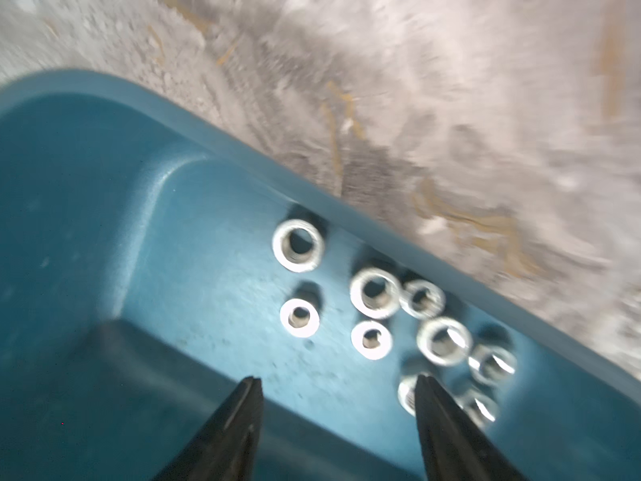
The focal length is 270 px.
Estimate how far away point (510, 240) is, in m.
0.14
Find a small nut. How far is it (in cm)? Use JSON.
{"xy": [422, 299], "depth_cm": 14.0}
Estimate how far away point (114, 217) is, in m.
0.12
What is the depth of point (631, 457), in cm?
10.3
